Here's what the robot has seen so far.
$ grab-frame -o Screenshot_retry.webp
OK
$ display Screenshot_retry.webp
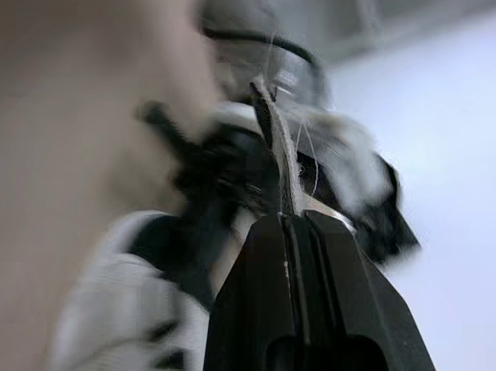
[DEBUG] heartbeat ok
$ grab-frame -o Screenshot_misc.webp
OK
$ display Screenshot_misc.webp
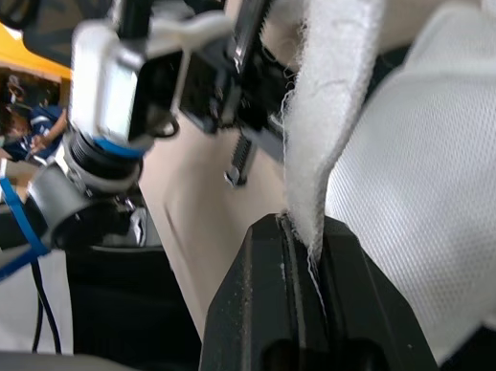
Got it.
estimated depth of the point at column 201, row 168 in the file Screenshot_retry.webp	8.0 inches.
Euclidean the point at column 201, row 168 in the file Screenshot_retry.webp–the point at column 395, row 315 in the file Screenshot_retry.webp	6.1 inches.
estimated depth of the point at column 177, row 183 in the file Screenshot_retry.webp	8.8 inches.
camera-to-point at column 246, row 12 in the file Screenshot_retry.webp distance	8.3 inches.
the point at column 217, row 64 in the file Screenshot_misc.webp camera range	7.2 inches.
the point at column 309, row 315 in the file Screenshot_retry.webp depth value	2.4 inches.
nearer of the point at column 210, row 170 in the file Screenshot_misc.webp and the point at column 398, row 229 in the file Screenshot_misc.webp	The point at column 398, row 229 in the file Screenshot_misc.webp.
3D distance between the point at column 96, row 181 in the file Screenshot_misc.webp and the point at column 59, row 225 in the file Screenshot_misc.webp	1.9 inches.
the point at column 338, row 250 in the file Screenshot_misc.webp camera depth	2.7 inches.
